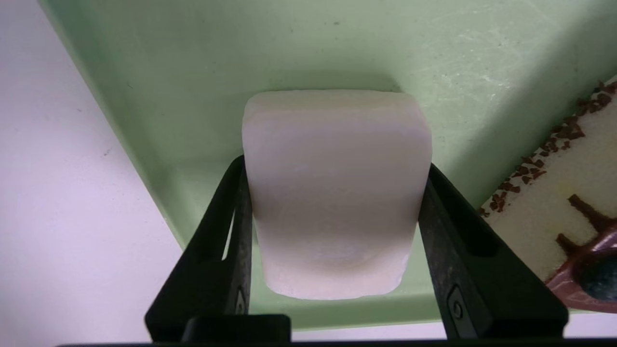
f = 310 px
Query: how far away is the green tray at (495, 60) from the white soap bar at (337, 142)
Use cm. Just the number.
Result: 6.0
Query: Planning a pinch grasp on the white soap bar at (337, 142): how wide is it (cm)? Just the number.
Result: 6.1
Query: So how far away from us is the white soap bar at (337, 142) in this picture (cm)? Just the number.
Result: 10.1
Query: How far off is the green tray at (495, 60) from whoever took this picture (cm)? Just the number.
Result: 10.3
